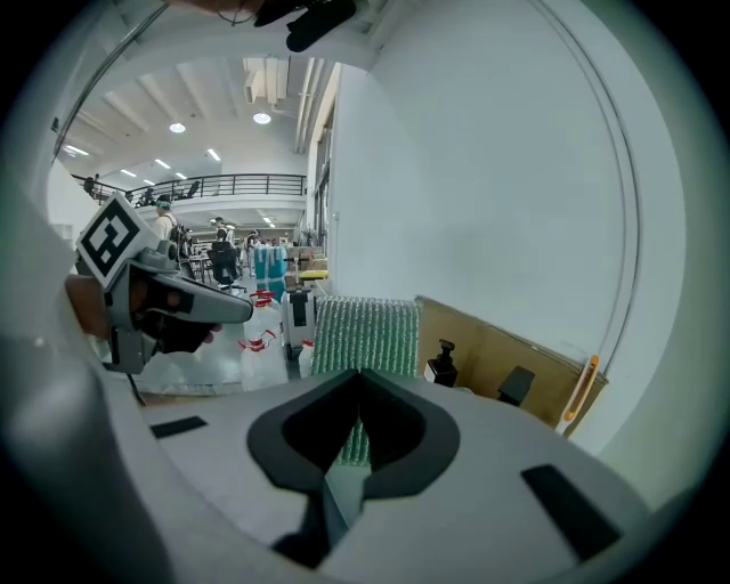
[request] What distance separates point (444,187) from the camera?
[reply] That's 50.4 cm.
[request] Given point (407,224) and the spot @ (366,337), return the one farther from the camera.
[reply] Farther: point (407,224)
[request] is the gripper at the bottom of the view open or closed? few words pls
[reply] Closed, or nearly so at the tips.
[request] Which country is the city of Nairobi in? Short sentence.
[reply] Nairobi is in Kenya.
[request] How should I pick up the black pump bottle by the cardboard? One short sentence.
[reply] Grip it around the body and keep it upright, without pressing on the pump.
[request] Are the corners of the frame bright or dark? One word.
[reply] Dark
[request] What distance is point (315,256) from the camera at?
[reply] Roughly 284.8 cm from the viewpoint.
